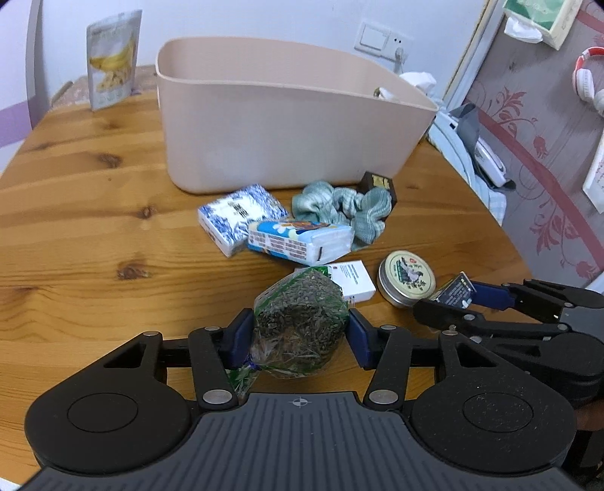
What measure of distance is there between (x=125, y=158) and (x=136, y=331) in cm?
21.1

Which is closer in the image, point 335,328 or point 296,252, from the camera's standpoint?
point 335,328

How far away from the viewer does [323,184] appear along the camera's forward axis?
0.276m

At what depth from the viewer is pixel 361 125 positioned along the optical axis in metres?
0.234

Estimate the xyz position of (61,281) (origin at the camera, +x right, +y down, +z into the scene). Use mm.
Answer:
(-194, 28, 165)

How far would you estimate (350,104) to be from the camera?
0.684ft

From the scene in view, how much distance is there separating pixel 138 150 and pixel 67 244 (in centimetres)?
14.7

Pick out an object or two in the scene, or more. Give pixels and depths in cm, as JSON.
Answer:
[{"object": "banana snack pouch", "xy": [111, 60], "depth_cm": 28.5}, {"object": "green cloth", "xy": [344, 210], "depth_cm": 26.9}, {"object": "wooden table", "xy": [94, 227], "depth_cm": 20.4}]

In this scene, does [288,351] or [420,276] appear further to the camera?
[420,276]

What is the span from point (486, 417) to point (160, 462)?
0.069 metres

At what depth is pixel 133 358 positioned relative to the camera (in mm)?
80

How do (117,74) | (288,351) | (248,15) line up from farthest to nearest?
1. (248,15)
2. (117,74)
3. (288,351)

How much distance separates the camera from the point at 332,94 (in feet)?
0.639

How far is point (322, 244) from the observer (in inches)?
7.30

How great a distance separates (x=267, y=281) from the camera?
0.711 ft

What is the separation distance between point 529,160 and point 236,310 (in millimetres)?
832

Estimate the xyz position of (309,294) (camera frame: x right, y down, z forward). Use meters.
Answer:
(0.005, 0.023, 0.141)

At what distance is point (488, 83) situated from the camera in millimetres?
623
